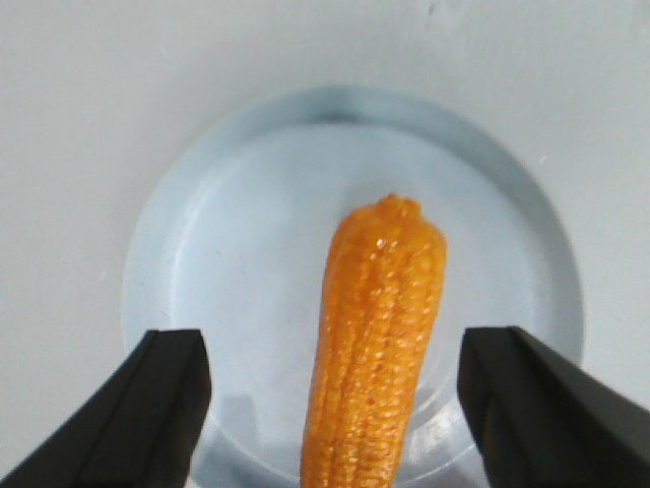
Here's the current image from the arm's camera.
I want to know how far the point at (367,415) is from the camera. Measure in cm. I'd estimate 17.2 cm.
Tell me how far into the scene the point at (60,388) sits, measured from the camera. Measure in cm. 24.1 cm or so.
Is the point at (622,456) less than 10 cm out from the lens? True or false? True
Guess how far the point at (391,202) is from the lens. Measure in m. Roughly 0.177 m from the viewpoint.
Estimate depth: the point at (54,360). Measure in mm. I'd estimate 239 mm.
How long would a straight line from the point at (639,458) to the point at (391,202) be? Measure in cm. Close to 11.9 cm.
